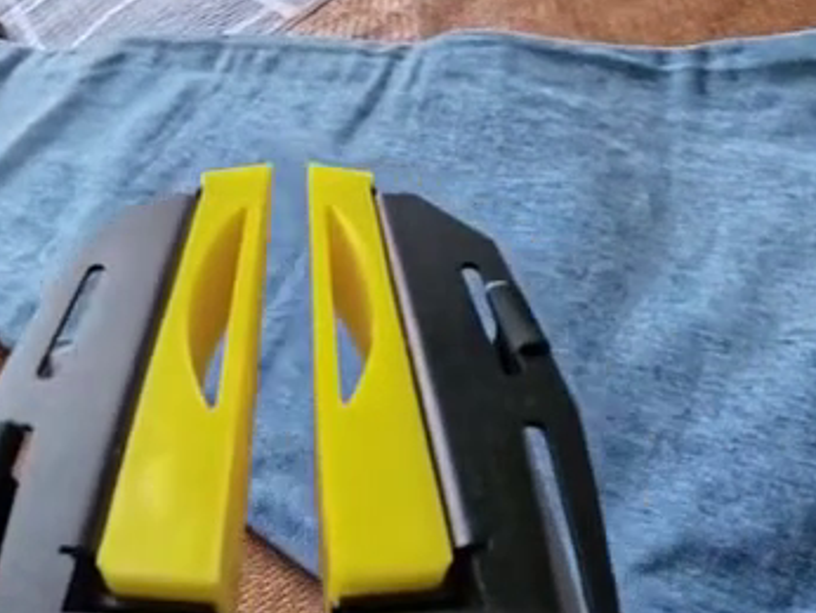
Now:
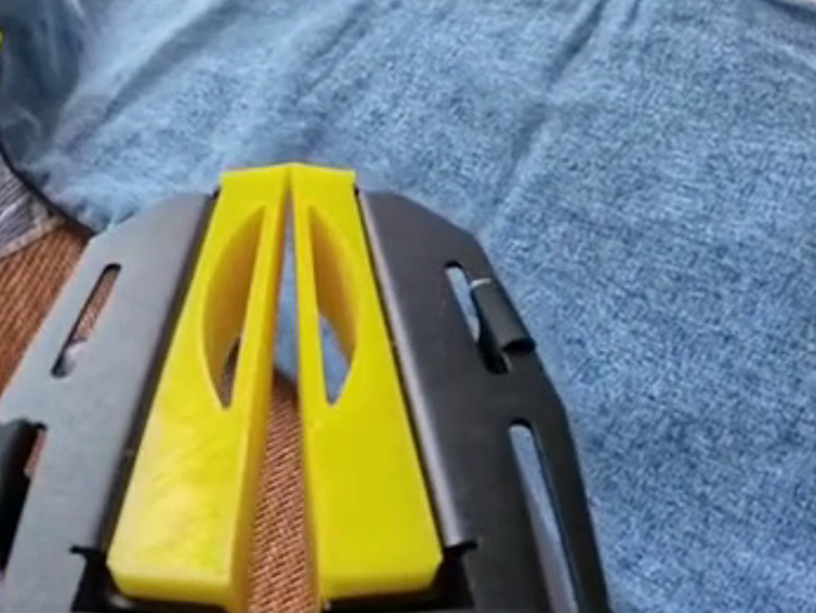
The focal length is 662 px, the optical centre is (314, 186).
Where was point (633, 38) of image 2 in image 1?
[413, 98]
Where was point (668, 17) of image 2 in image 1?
[443, 75]
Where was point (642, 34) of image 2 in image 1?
[421, 93]
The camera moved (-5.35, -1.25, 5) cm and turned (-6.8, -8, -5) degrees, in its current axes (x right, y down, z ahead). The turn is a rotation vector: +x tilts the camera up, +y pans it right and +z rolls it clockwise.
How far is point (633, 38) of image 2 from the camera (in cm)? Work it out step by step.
Same point in image 1: (413, 98)
Lens distortion: too large to triangulate
Estimated depth ≈ 34.8 cm
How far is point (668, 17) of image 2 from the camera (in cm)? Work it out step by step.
Same point in image 1: (443, 75)
Lens distortion: too large to triangulate
Estimated depth ≈ 34.5 cm
